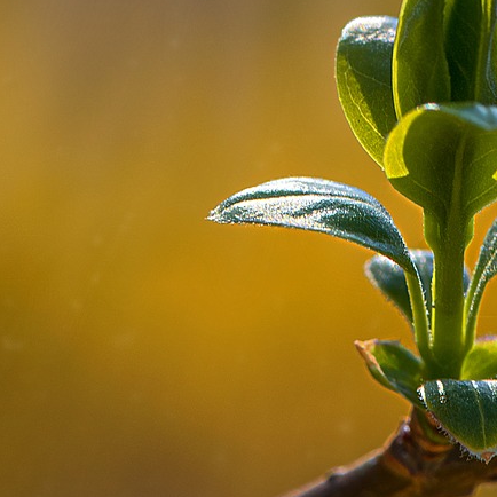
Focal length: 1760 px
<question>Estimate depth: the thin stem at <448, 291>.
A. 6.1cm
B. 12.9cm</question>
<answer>B</answer>
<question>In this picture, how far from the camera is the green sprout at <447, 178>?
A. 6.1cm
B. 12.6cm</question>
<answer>B</answer>
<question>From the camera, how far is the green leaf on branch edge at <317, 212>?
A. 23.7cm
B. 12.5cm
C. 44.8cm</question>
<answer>B</answer>
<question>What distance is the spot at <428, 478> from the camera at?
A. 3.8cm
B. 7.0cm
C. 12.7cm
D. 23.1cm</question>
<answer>C</answer>
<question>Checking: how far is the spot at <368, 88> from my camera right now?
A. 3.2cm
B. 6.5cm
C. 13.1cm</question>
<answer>C</answer>
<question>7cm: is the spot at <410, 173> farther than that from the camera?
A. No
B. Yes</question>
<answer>B</answer>
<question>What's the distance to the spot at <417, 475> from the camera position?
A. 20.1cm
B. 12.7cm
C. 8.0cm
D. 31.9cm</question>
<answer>B</answer>
